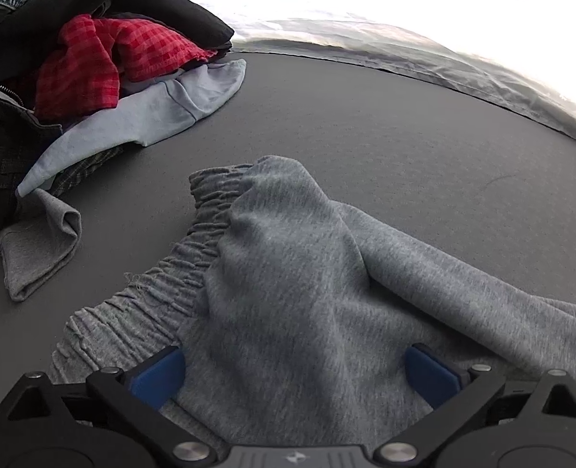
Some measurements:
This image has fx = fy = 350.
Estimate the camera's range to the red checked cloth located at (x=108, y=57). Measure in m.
About 0.243 m

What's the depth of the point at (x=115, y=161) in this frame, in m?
About 0.308 m

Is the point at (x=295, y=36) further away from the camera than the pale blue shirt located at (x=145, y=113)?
Yes

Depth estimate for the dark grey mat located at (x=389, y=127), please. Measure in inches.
About 11.8 in

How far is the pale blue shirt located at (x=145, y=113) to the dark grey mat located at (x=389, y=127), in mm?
About 222 mm

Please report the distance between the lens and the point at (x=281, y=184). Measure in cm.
About 16.9 cm

